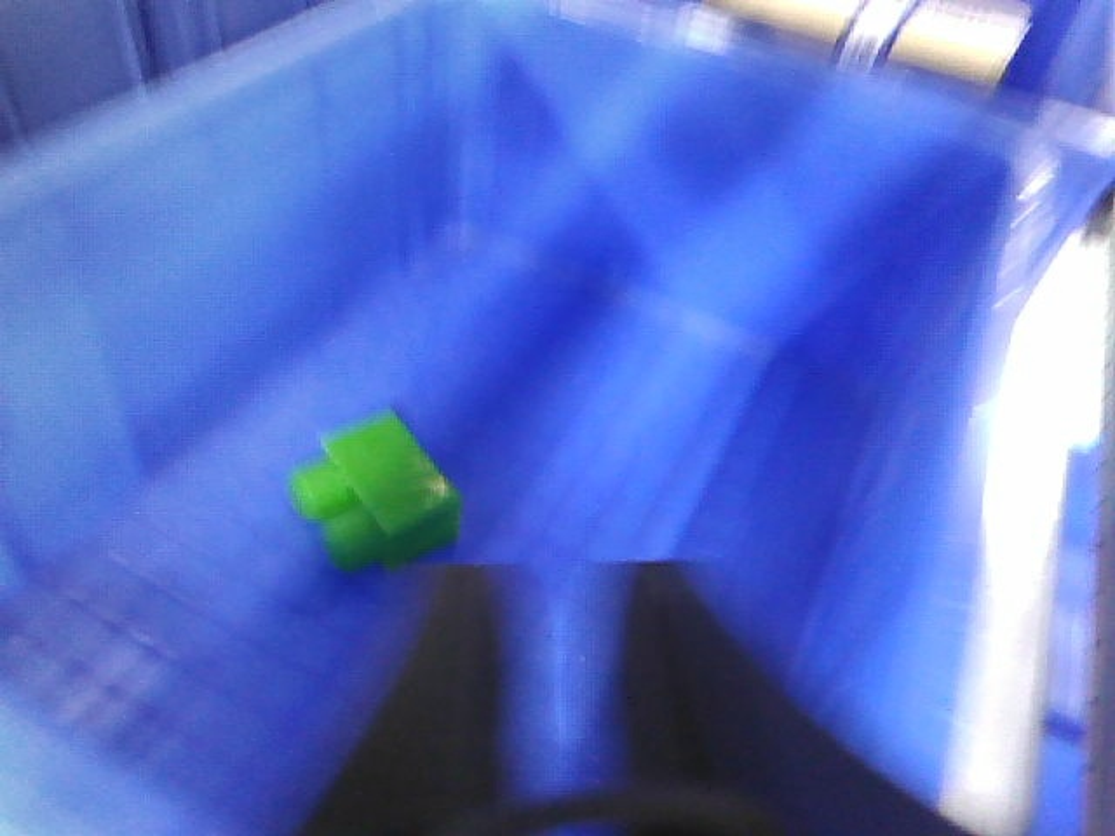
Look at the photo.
| closer to viewer the blue bin at <680, 296> vs the green two-stud brick at <385, 505> | the green two-stud brick |
| gripper opening for the green two-stud brick at <385, 505> | 2.3 in |
